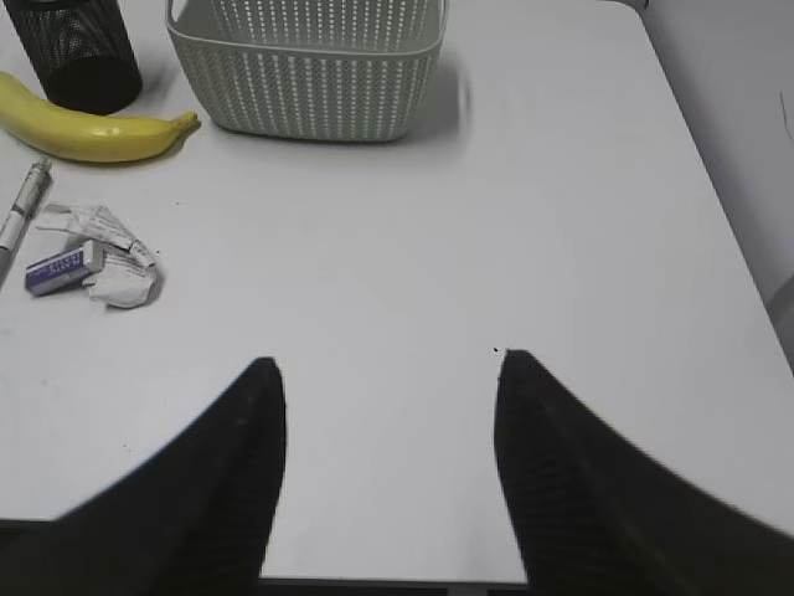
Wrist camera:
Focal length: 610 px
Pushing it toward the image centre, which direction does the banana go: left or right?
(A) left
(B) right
(B) right
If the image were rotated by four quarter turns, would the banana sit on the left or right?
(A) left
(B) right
(A) left
